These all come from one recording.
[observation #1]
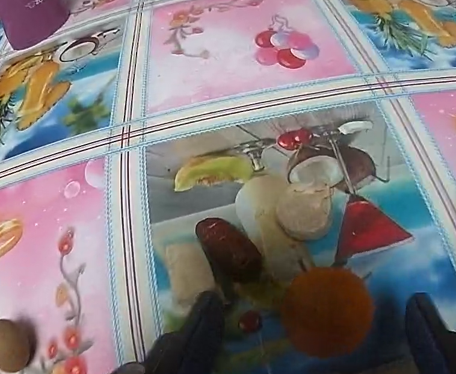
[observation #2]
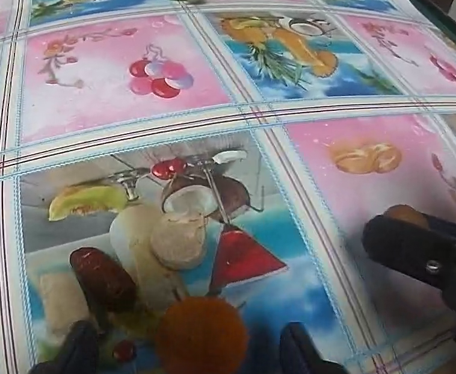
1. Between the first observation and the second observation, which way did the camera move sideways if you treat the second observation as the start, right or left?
left
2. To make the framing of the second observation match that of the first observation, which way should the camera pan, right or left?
left
